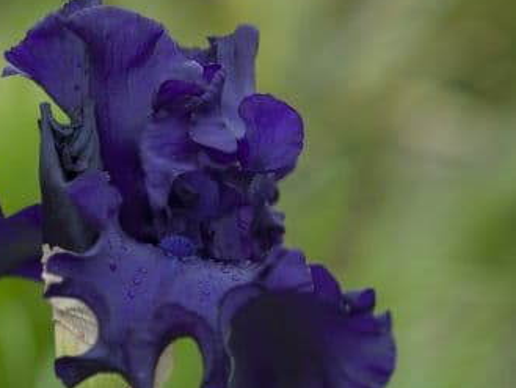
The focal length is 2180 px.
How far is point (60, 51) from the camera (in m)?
0.501
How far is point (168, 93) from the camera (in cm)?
50.2
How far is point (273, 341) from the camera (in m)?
0.521
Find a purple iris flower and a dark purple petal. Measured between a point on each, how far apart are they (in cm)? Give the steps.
Purple iris flower: at (159, 231), depth: about 50.2 cm
Dark purple petal: at (126, 88), depth: about 50.2 cm
Difference in the image plane: about 3.4 cm
Depth difference = 50.2 - 50.2 = 0.0 cm
Total distance = sqrt(difference in the image plane^2 + depth difference^2) = sqrt(3.4^2 + 0.0^2) = 3.4 cm
